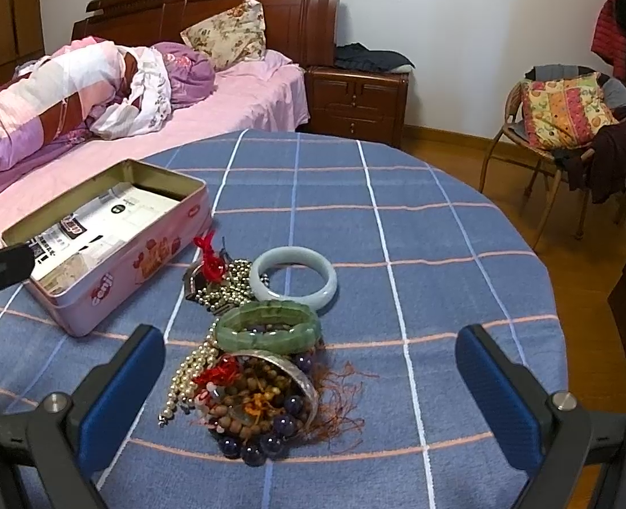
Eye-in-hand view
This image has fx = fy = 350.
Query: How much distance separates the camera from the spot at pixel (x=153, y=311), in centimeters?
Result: 27.1 cm
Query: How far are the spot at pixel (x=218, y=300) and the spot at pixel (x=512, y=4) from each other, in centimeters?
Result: 220.2 cm
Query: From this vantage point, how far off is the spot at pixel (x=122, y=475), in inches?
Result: 6.2 in
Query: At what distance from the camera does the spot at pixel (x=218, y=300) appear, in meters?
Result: 0.274 m
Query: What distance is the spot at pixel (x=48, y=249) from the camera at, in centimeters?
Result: 30.3 cm
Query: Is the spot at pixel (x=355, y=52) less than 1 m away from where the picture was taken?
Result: no
